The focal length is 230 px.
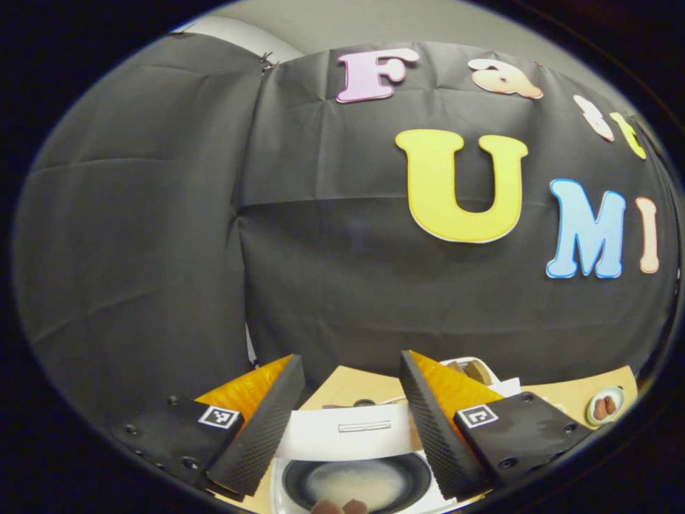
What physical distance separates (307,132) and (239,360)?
927 mm

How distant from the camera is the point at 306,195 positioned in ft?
2.137

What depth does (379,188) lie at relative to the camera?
1.890 feet

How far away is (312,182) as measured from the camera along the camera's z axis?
641 mm

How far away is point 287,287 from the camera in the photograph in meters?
0.711

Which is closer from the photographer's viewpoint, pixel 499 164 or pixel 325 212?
pixel 499 164

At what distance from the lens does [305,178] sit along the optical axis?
648 millimetres

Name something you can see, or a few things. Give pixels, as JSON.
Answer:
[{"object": "open pot", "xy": [354, 479]}]

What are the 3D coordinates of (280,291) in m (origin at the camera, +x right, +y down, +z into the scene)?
(-0.203, 0.128, 0.722)

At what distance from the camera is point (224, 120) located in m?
0.595

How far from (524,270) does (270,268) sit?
770mm

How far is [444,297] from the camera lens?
560 millimetres

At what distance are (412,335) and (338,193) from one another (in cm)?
50.5

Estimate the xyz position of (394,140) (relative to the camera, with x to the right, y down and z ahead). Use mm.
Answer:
(140, -368, 544)

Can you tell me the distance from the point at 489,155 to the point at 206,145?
84.7 centimetres

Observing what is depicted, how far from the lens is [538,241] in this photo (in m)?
0.441

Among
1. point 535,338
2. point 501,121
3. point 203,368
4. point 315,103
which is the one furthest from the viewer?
point 315,103
